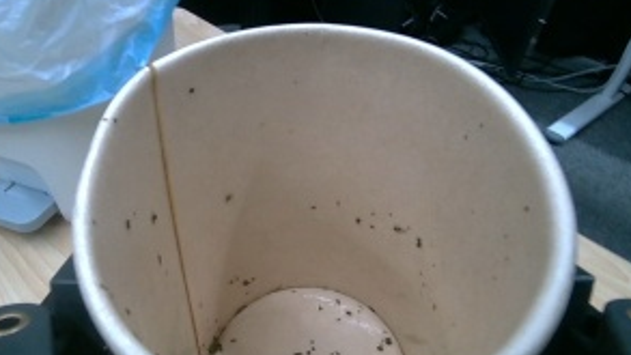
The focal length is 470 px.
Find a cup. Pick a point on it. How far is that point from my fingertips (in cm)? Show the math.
Where the fingertips would meet: at (292, 218), depth ≈ 11.2 cm
Cup: at (317, 257), depth ≈ 16.0 cm
Ahead = object depth − fingertip depth = 16.0 − 11.2 = 4.8 cm
Right of the fingertips ≈ 1.2 cm
Down from the fingertips ≈ 1.6 cm
Distance = √(ahead² + right² + down²) = √(4.8² + 1.2² + 1.6²) = 5.2 cm
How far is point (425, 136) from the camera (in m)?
0.095
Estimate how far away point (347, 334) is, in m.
0.155
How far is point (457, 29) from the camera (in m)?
1.986
